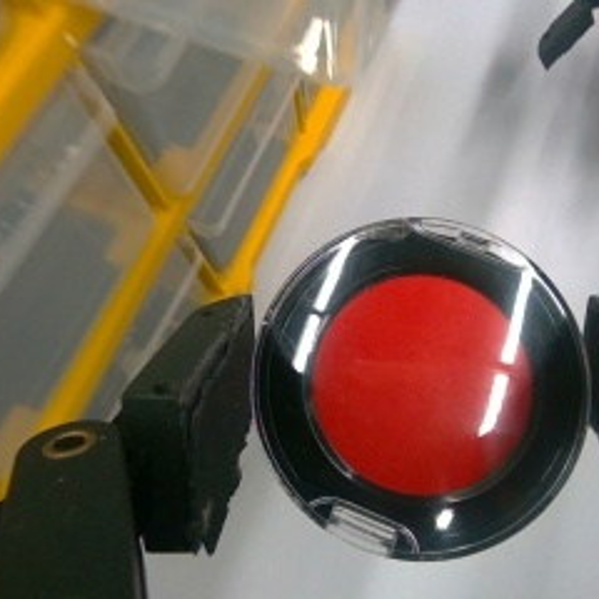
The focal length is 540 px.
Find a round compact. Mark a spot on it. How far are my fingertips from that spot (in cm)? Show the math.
Where the fingertips would meet: at (418, 335), depth: about 11.4 cm
Round compact: at (420, 370), depth: about 8.5 cm
Ahead = object depth - fingertip depth = 8.5 - 11.4 = -2.9 cm
Right of the fingertips: about -0.2 cm
Down from the fingertips: about 0.4 cm
Total distance = sqrt(ahead^2 + right^2 + down^2) = sqrt((-2.9)^2 + (-0.2)^2 + 0.4^2) = 2.9 cm
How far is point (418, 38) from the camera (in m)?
0.42
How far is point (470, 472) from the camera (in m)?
0.08
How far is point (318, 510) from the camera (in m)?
0.08
